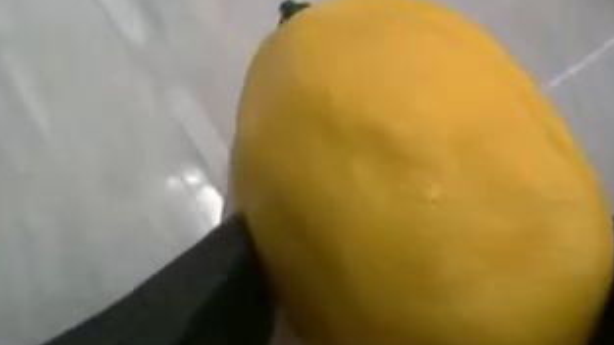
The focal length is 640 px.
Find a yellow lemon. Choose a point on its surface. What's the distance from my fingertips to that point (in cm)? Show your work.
Where the fingertips would meet: at (417, 236), depth ≈ 10.9 cm
Yellow lemon: at (424, 214), depth ≈ 7.9 cm
Ahead = object depth − fingertip depth = 7.9 − 10.9 = -3.0 cm
Right of the fingertips ≈ -0.2 cm
Down from the fingertips ≈ -0.8 cm
Straight-line distance = √(ahead² + right² + down²) = √((-3.0)² + (-0.2)² + (-0.8)²) = 3.1 cm
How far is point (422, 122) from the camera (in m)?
0.083
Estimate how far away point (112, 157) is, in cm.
12.5
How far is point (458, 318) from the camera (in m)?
0.078
